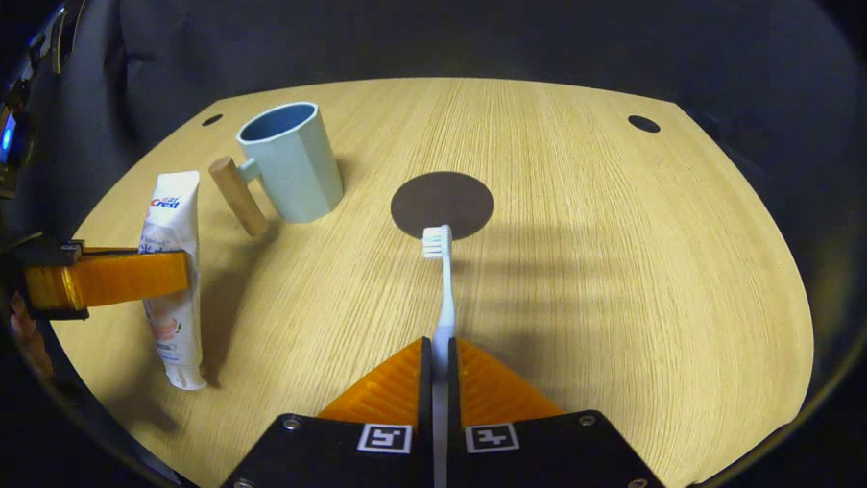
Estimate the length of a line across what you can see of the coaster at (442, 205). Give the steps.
Real size ~ 8.9 cm
Edge pixels: (391, 205), (493, 205)
Apparent size = 493 - 391 = 102 px
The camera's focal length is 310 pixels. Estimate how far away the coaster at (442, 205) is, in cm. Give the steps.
Depth = focal length * real size / apparent size = 310 * 8.9 / 102 = 27.0 cm
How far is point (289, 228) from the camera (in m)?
0.26
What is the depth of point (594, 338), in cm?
16.4
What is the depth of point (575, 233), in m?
0.23
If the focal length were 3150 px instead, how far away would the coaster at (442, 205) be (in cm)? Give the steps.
Depth = focal length * real size / apparent size = 3150 * 8.9 / 102 = 274.9 cm
